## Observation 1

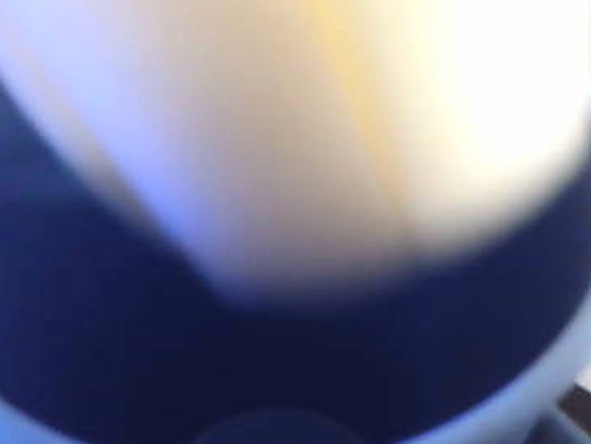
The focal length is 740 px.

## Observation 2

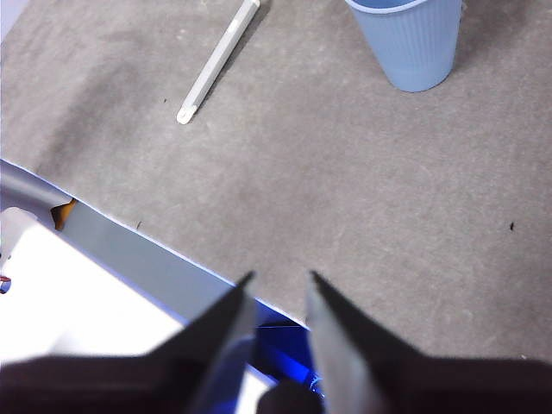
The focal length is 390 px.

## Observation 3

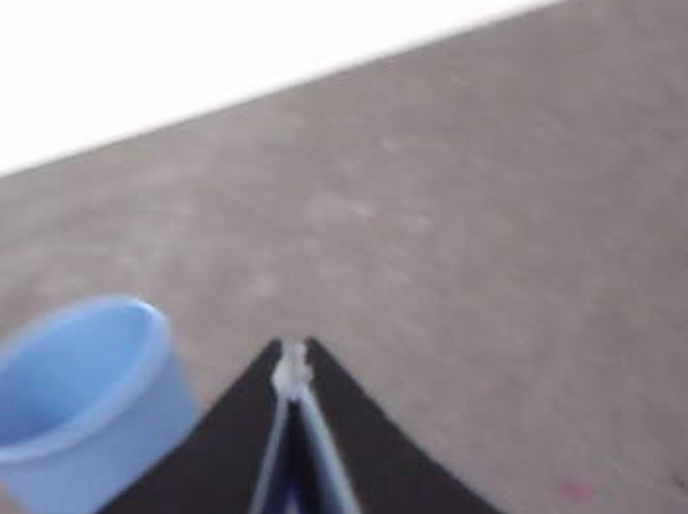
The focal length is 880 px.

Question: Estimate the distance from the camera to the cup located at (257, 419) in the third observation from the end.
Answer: Close to 16.3 cm.

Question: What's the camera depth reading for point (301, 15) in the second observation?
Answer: 43.0 cm.

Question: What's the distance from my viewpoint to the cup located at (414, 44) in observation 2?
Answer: Maybe 27.7 cm.

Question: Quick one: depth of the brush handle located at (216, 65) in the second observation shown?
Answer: Roughly 44.9 cm.

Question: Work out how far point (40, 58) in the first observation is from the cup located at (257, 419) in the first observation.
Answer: I'd say 9.5 cm.

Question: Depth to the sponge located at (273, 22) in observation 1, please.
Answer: The sponge located at (273, 22) in observation 1 sits about 11.3 cm away.

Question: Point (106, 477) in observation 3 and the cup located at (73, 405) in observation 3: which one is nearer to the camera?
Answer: That would be point (106, 477) in observation 3.

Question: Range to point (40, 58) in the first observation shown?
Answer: About 9.7 cm.

